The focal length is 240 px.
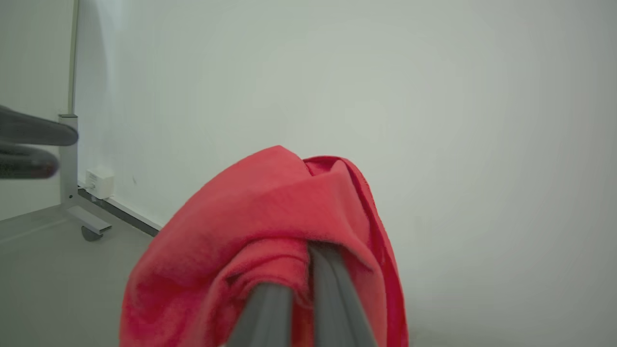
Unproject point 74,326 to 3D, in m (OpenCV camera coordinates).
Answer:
(-0.549, 0.316, 0.521)

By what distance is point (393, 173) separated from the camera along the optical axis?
57.1 cm

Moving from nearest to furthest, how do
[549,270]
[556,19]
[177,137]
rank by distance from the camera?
[556,19]
[549,270]
[177,137]

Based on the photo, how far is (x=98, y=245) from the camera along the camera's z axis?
74.7cm

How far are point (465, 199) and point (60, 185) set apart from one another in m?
1.165

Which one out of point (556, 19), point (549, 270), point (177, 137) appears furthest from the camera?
point (177, 137)

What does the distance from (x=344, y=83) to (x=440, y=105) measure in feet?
0.722

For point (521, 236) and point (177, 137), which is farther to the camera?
point (177, 137)

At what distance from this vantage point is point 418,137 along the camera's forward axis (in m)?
0.535

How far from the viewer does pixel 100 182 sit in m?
0.820

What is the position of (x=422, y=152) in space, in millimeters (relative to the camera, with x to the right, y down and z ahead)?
(267, -93, 540)

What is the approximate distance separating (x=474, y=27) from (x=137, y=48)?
894mm

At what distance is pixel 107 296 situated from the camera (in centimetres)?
61.1

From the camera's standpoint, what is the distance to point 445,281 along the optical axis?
599 mm

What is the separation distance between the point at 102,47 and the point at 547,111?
1229mm

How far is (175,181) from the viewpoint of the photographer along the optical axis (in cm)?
77.6

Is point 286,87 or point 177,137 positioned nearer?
point 286,87

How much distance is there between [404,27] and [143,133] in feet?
2.658

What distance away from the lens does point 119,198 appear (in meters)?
0.876

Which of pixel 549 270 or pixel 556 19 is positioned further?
pixel 549 270

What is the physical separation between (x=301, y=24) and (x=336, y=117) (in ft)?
0.762

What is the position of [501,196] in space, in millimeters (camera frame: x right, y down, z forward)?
(435, 10, 513)

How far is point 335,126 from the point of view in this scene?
58.3 cm
